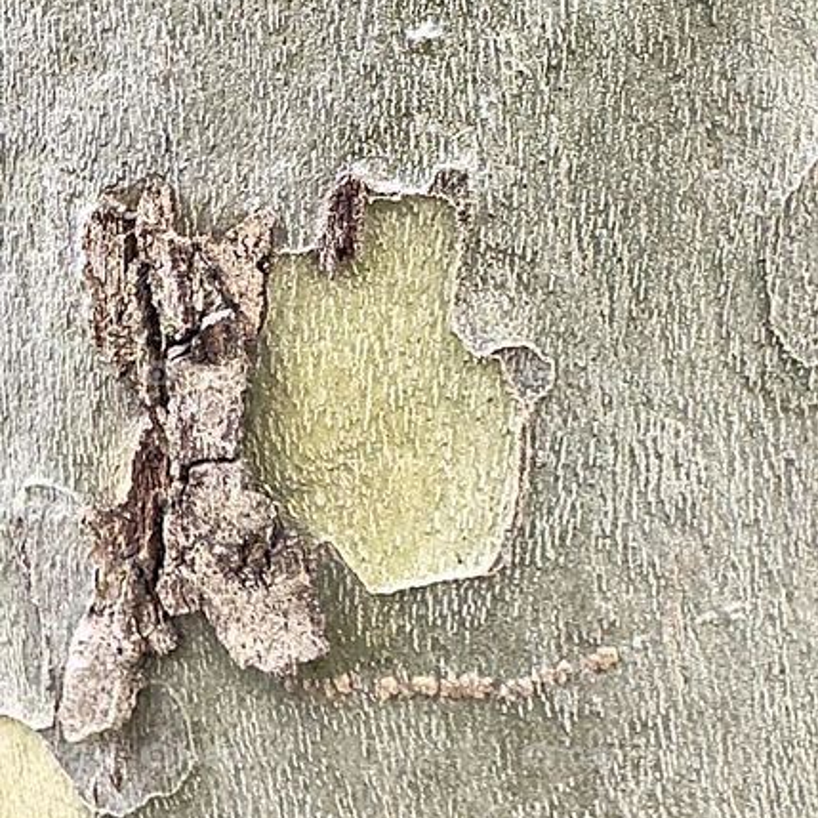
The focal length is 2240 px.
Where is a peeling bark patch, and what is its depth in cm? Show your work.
Position in the image: (184, 464)
Edges: (130, 714), (170, 191)
Size in the image = sqrt((170 - 130)^2 + (714 - 191)^2) = 525 px
Real size: about 6.0 cm
Depth = focal length * real size / size in the image = 2240 * 6.0 / 525 = 25.6 cm
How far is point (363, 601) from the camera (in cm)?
25.6
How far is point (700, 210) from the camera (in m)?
0.251
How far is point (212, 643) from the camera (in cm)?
25.8
